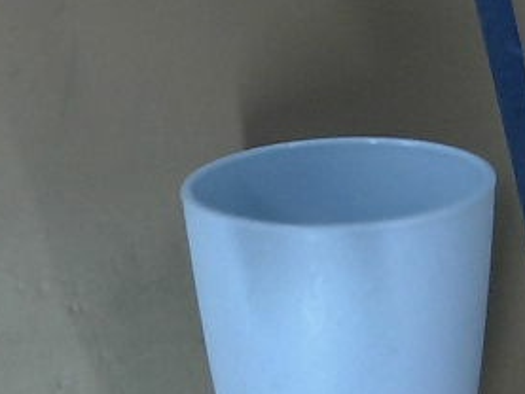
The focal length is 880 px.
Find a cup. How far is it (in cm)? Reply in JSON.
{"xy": [342, 250], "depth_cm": 19.7}
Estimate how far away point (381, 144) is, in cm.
25.9
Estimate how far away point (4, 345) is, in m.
0.28
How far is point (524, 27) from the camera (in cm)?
25.6
